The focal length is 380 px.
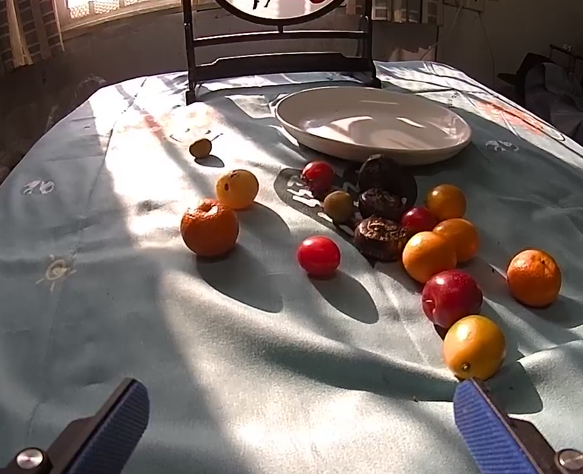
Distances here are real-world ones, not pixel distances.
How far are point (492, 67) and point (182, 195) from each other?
150.5 centimetres

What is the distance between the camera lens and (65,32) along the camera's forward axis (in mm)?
1020

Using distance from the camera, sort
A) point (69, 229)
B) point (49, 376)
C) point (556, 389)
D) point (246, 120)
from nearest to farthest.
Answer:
point (556, 389) < point (49, 376) < point (69, 229) < point (246, 120)

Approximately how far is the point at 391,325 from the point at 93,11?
1384 millimetres

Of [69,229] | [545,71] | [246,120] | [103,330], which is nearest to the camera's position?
[103,330]

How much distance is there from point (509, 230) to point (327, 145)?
20.6cm

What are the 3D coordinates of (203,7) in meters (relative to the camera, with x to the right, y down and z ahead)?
(-0.301, -0.788, 1.090)

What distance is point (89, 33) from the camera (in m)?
1.051

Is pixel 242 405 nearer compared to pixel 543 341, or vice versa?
pixel 242 405

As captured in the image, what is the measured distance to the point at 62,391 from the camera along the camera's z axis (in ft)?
0.630

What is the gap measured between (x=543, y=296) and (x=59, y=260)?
400mm

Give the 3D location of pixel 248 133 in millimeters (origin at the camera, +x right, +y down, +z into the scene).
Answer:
(-58, -138, 489)

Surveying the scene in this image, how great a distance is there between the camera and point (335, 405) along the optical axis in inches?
7.33

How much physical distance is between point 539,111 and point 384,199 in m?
1.152

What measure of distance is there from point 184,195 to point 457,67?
1379mm

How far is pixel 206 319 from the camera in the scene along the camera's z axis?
0.785 feet

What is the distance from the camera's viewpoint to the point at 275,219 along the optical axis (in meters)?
0.334

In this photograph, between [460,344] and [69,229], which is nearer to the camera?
[460,344]

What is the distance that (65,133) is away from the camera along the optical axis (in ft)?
1.700

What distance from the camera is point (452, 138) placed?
469 mm

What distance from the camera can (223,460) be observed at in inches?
6.14

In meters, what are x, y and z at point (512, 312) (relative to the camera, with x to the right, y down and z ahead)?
(0.161, 0.051, 0.236)

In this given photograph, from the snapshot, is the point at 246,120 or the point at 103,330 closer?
the point at 103,330
